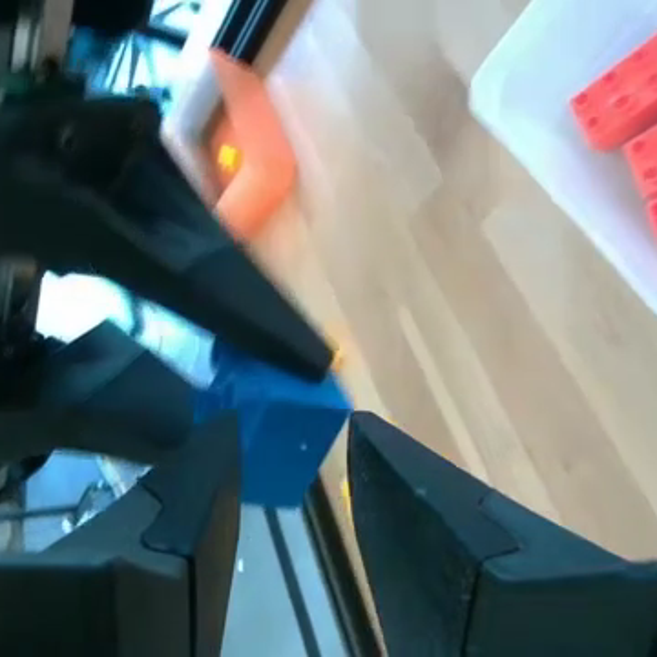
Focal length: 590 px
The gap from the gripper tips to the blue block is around 1.6 centimetres.
